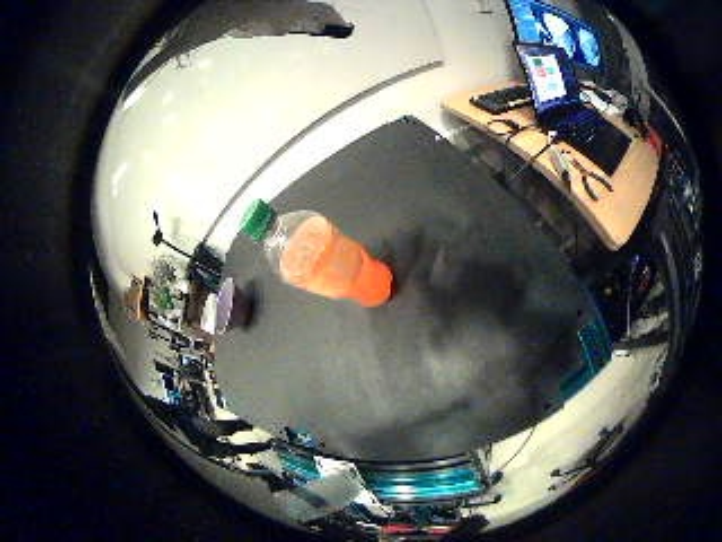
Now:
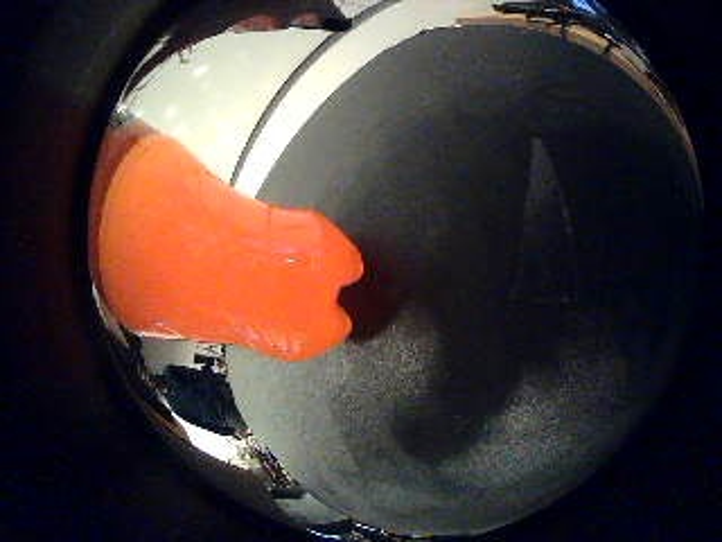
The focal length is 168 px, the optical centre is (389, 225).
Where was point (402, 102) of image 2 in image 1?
[399, 209]
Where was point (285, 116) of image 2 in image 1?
[294, 161]
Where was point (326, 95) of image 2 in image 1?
[330, 151]
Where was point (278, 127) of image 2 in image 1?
[287, 169]
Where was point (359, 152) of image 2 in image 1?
[379, 232]
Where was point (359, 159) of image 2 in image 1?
[379, 236]
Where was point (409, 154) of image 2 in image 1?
[403, 242]
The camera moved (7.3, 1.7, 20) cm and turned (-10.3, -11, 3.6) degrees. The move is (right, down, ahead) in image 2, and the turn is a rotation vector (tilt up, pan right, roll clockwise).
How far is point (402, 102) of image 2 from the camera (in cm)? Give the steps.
In image 1: (399, 209)
Lens distortion: too large to triangulate
Depth by eye ≈ 14.2 cm
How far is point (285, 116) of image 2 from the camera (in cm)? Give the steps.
In image 1: (294, 161)
Lens distortion: too large to triangulate
Depth by eye ≈ 52.0 cm
